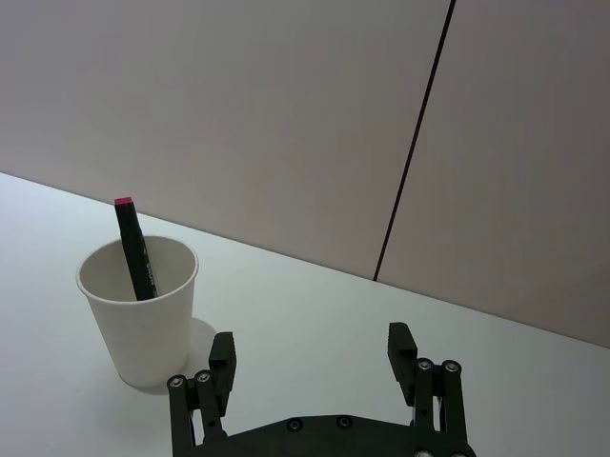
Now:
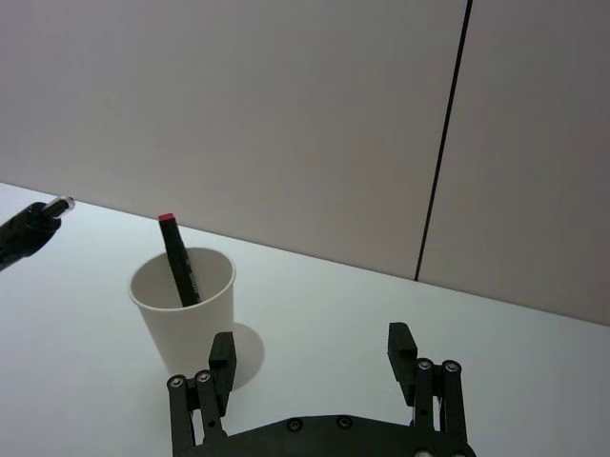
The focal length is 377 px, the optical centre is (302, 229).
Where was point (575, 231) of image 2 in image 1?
[526, 240]
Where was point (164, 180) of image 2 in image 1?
[116, 161]
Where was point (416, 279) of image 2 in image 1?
[375, 279]
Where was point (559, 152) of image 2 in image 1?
[519, 164]
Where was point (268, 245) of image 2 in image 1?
[226, 237]
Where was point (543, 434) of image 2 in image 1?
[491, 431]
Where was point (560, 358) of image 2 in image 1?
[506, 359]
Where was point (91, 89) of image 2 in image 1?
[36, 52]
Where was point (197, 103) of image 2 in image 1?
[160, 81]
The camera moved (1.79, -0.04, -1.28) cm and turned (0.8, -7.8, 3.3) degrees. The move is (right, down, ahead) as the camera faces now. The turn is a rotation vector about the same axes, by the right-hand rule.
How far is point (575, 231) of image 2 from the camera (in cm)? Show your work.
In image 1: (526, 240)
Lens distortion: small
With the camera's turn undone = (526, 240) rotated by (-0.8, 7.8, -3.3) degrees = (603, 231)
Disparity in x = 603 - 575 = 28 px
Pixels from centre = 603 - 302 = 301 px
Depth = (focal length * move right - pixels from centre * move ahead) / disparity = (377 * 1.79 - 301 * (-1.28)) / 28 = (674.83 - (-385.28)) / 28 = 1060.11 / 28 = 37.9 cm
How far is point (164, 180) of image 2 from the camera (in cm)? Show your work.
In image 1: (116, 161)
Lens distortion: small
With the camera's turn undone = (116, 161) rotated by (-0.8, 7.8, -3.3) degrees = (173, 179)
Disparity in x = 173 - 164 = 9 px, too small to triangulate
Depth ~ 57.9 cm
